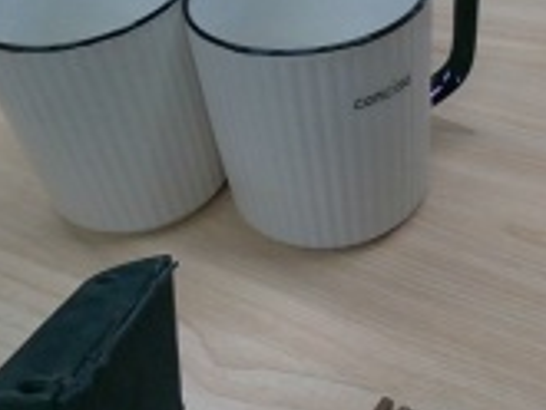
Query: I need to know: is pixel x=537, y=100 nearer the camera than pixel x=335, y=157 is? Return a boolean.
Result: false
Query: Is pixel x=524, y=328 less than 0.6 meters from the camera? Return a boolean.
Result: true
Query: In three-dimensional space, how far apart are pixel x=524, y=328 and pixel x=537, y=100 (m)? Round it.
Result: About 0.14 meters.
